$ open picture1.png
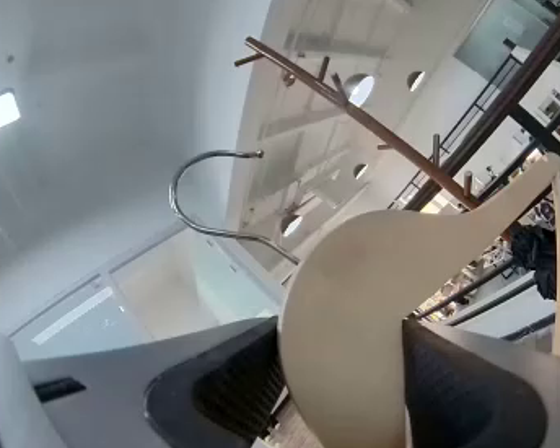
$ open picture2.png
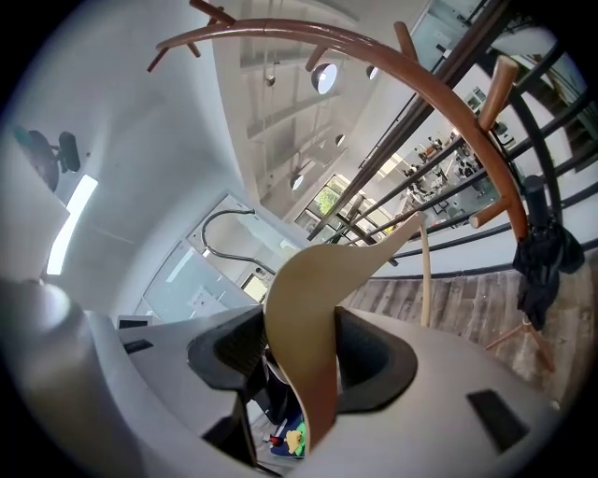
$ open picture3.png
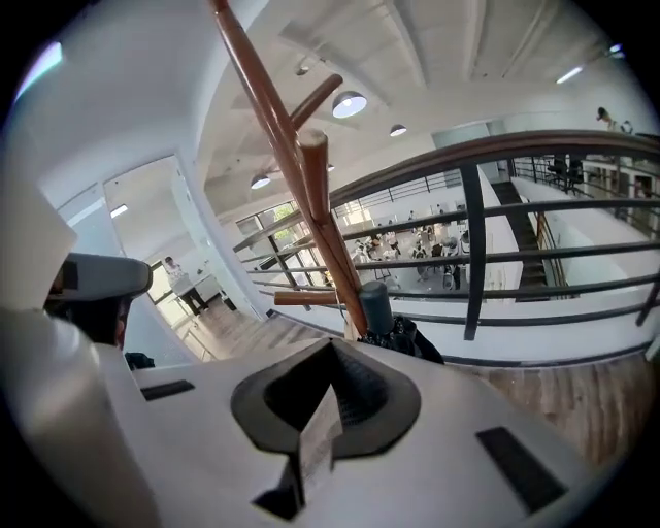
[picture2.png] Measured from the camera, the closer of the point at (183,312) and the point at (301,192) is the point at (183,312).
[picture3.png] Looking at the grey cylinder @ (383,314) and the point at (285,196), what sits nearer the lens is the grey cylinder @ (383,314).
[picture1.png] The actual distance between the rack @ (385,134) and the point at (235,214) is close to 216.5 cm.
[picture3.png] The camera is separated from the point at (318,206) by 13.7 cm.
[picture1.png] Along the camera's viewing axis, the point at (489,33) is 341.1 cm out.
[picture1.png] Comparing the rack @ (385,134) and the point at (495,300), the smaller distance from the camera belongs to the rack @ (385,134).
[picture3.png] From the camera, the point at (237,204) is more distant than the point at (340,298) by 413.3 cm.
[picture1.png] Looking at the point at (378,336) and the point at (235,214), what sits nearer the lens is the point at (378,336).
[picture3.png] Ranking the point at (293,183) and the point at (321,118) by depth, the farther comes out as the point at (321,118).
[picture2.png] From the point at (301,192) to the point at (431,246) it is 507.5 cm.
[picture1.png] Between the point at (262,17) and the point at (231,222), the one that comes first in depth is the point at (262,17).
